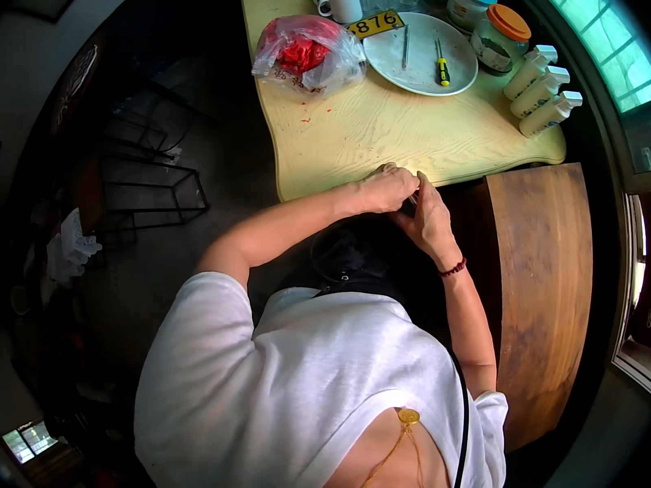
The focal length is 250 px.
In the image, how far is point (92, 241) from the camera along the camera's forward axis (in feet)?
3.958

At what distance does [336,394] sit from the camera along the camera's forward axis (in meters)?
0.169

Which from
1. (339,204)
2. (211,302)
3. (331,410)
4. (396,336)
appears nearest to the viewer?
(331,410)

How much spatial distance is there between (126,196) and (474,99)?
2.321 meters

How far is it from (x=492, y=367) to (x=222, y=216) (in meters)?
1.539

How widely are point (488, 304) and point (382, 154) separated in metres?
0.447

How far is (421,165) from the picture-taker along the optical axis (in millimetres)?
531

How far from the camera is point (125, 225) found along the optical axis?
1.664m

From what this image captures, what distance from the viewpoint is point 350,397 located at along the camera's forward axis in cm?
16.9

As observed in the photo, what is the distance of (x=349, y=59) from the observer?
430mm

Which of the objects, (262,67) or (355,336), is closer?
(355,336)

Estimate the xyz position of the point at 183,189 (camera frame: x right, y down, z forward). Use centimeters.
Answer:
(-99.3, -38.1, 153.2)

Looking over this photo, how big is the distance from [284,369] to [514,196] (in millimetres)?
521

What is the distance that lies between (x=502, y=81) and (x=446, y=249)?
0.597m

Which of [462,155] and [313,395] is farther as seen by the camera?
[462,155]

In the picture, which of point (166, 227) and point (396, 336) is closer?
point (396, 336)

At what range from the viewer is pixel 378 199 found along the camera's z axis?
345 mm

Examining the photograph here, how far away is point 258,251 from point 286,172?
32.2 cm

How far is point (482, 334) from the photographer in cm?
31.1

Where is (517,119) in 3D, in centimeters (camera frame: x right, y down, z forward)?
(53.0, -33.4, 46.8)

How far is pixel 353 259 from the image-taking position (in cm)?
70.3

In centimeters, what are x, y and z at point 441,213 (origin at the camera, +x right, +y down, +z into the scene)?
(17.1, -4.5, 33.9)

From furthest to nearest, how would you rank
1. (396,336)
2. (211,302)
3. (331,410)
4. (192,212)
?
(192,212) → (396,336) → (211,302) → (331,410)
